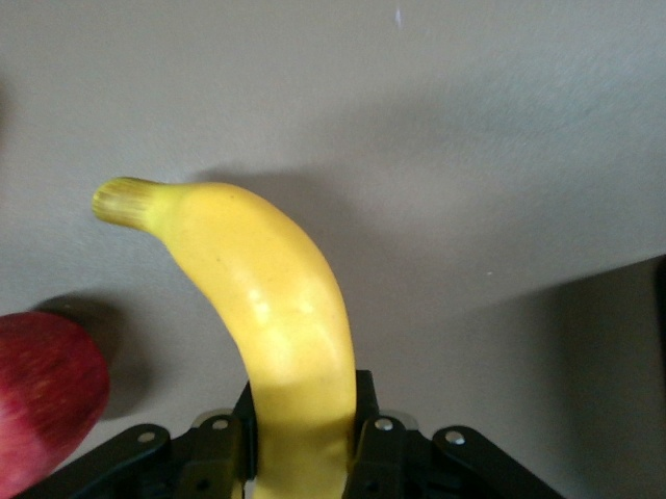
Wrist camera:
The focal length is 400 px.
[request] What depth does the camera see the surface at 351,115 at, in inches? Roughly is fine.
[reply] 7 inches.
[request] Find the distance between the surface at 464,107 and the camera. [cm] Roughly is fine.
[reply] 18 centimeters.
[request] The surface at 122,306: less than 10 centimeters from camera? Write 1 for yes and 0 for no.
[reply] 0
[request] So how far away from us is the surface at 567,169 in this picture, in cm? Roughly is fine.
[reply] 19 centimeters.
